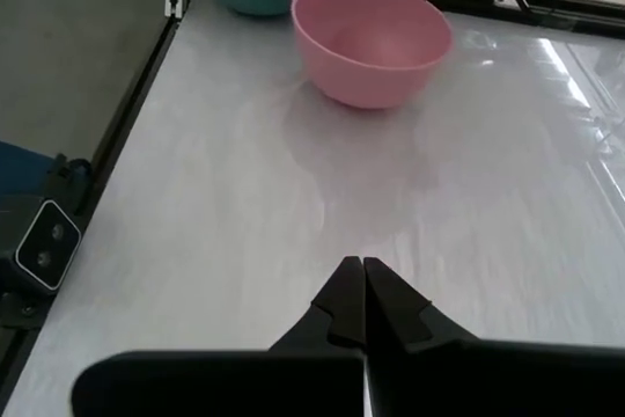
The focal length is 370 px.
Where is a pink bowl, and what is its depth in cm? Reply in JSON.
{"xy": [373, 42], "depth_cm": 40.8}
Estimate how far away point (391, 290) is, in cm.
8.0
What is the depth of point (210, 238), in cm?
25.7
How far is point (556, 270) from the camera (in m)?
0.299
